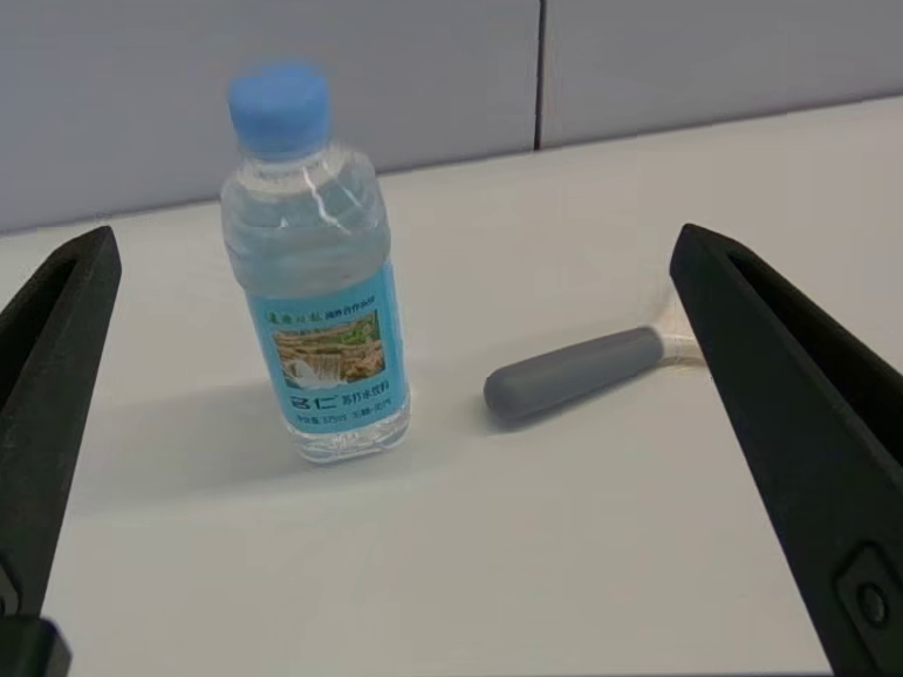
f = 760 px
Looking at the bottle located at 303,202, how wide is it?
0.056 meters.
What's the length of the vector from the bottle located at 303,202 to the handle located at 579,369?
0.161 meters.
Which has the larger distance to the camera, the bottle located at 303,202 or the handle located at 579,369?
The handle.
